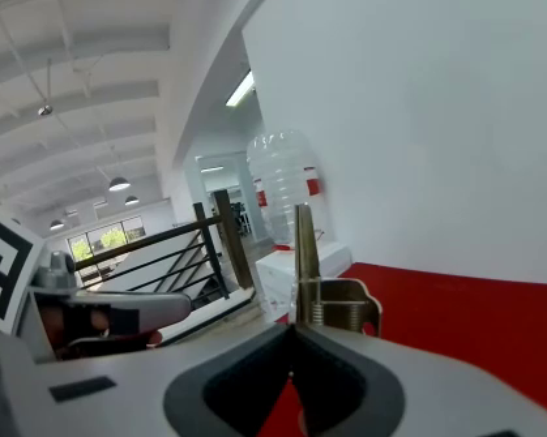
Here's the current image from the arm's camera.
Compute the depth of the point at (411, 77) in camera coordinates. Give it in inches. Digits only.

16.1

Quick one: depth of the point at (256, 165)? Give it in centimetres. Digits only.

70.4

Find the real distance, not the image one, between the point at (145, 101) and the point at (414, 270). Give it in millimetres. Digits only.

5273

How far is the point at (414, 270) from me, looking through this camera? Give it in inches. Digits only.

21.9

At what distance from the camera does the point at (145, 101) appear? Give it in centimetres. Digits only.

361.4

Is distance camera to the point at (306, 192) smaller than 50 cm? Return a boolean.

false

